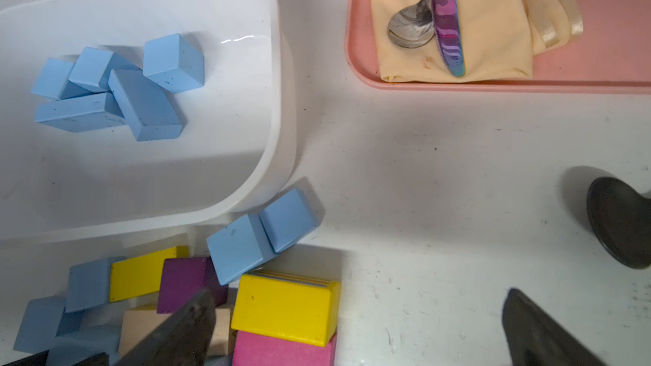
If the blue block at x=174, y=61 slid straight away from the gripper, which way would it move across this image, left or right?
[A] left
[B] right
[A]
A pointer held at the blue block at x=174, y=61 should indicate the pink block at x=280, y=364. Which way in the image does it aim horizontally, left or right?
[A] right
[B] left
[A]
